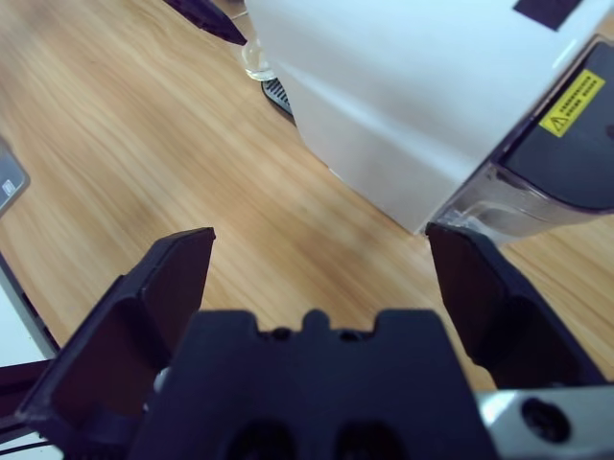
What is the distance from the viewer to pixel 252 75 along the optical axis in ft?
1.247

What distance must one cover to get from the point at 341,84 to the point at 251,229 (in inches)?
7.80

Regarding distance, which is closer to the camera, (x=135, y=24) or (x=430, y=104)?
(x=430, y=104)

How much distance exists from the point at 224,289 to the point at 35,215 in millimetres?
305

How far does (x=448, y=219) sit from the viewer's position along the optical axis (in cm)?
24.3

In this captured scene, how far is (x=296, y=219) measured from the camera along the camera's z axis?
33.4 cm

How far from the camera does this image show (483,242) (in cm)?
9.1

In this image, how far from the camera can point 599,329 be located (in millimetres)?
270

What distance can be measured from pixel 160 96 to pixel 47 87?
0.698 ft

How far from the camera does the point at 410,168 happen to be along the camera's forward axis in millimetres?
201

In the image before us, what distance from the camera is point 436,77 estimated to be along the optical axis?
136mm

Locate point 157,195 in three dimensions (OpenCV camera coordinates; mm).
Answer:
(-201, -61, 365)

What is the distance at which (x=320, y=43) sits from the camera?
17.1 centimetres

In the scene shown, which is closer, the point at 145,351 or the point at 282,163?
the point at 145,351

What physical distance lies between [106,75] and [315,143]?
0.361 m

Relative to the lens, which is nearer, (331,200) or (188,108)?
(331,200)

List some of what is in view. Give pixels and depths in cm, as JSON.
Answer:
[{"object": "yellow warning label", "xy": [573, 102], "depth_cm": 14.7}]

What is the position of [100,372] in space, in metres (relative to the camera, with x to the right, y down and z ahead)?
(-0.048, 0.029, 0.064)
